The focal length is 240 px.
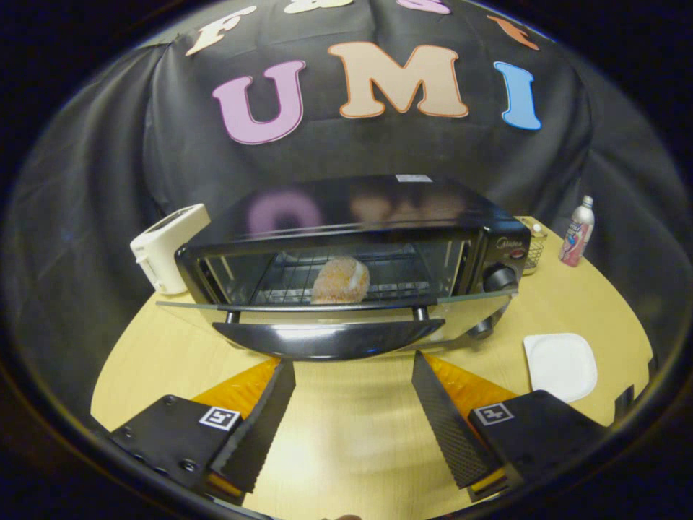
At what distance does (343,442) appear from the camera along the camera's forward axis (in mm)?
169

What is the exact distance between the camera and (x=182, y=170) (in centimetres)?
59.2

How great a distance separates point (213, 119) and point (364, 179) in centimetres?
58.6

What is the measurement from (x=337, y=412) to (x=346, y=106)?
27.58 inches

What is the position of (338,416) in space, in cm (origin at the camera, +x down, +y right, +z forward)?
(18.9, -1.1, 19.8)

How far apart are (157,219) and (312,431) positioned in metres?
0.875

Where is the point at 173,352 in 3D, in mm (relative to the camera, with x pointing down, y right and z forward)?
(162, -277, 272)

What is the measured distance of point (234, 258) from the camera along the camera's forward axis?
0.248 m

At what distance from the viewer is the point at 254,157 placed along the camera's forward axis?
1.902 feet

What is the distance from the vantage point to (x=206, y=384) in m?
0.229

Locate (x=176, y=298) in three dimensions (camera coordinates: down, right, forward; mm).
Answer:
(88, -361, 401)

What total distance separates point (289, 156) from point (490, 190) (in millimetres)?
598

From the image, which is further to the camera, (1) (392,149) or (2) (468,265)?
(1) (392,149)

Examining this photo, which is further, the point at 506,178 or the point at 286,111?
the point at 506,178

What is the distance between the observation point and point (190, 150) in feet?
1.821

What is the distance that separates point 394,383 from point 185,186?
2.780 ft

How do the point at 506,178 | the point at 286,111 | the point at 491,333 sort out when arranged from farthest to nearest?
the point at 506,178
the point at 286,111
the point at 491,333

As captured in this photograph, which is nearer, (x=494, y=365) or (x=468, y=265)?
(x=468, y=265)

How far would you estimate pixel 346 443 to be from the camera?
0.168 metres

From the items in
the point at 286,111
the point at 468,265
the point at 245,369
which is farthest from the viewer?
the point at 286,111

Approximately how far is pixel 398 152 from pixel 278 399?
2.106 feet

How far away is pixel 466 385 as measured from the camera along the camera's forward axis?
0.090m

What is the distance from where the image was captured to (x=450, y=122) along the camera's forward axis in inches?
19.31
